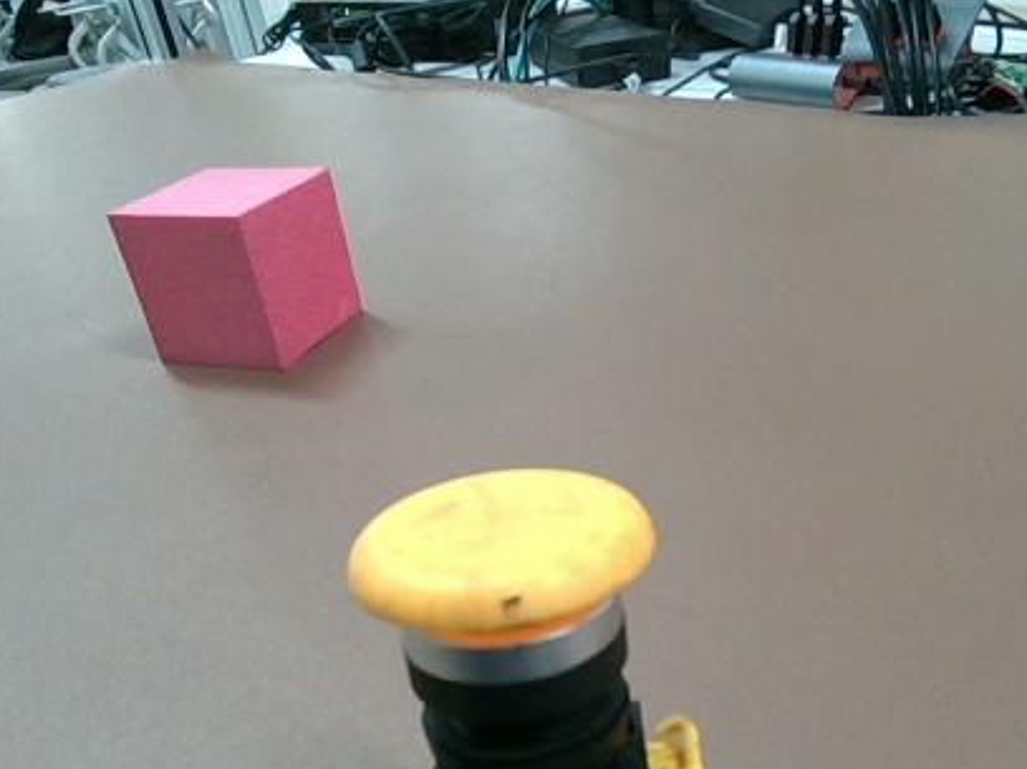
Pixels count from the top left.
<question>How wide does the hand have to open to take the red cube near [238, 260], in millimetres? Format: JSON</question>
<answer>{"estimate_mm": 80}</answer>
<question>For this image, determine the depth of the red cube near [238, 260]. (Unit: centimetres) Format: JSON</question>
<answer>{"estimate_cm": 35}</answer>
